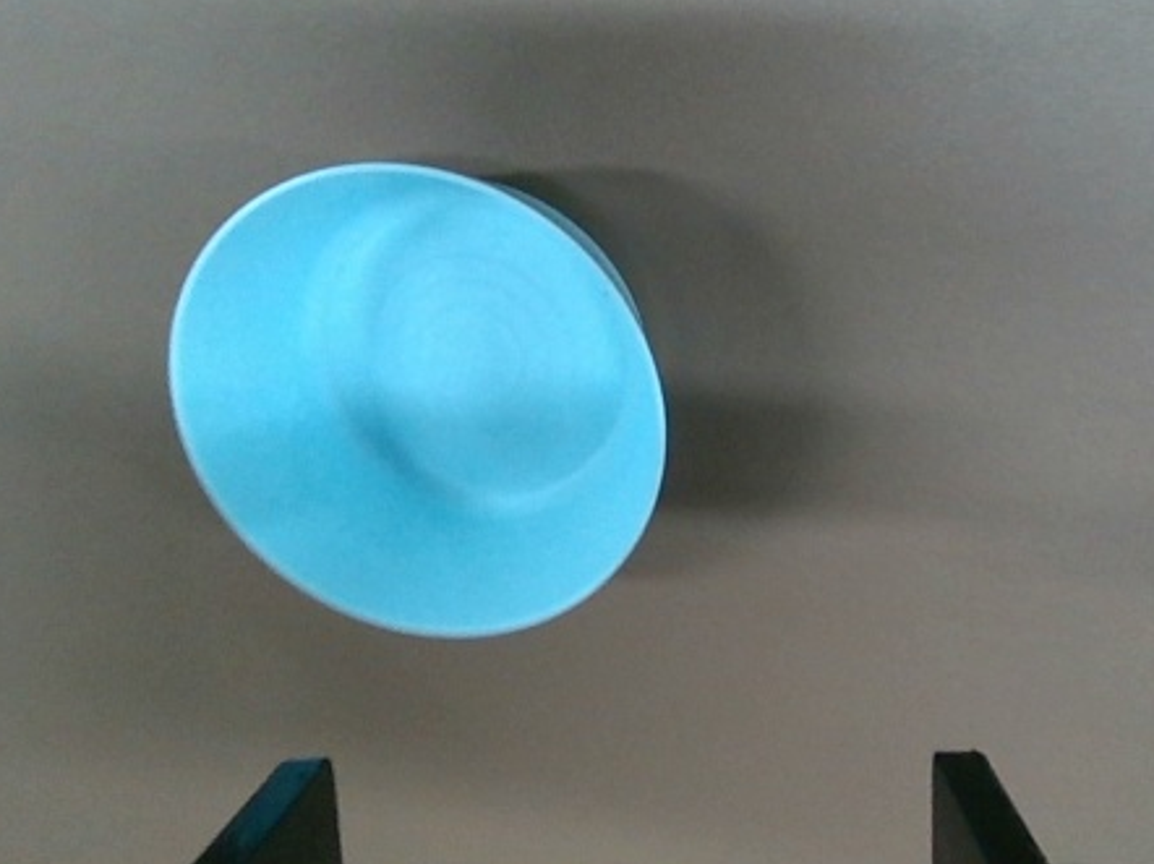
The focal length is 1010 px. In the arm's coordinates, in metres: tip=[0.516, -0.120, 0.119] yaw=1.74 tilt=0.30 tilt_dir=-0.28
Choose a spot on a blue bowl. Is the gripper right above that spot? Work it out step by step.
Blue bowl: at (416, 387)
Where the gripper would land: (721, 448)
Gap right in the picture ≈ -0.086 m
Gap up in the picture ≈ 0.017 m
Picture right, in the arm's axes = (cos(yaw), sin(yaw)) = (cos(1.74), sin(1.74)) = (-0.168, 0.986)
Picture up, in the arm's axes = (-sin(yaw), cos(yaw)) = (-0.986, -0.168)
Move = gap right × picture right + gap up × picture up = -0.086 × (-0.168, 0.986) + 0.017 × (-0.986, -0.168) = (-0.002, -0.088) m
Target = tip + move = (0.516, -0.120) + (-0.002, -0.088) = (0.514, -0.208) m
Length of the move = √((-0.002)² + (-0.088)²) = 0.088 m
Lined up (within 0.02 m)? 0.088 ≥ 0.02, so no
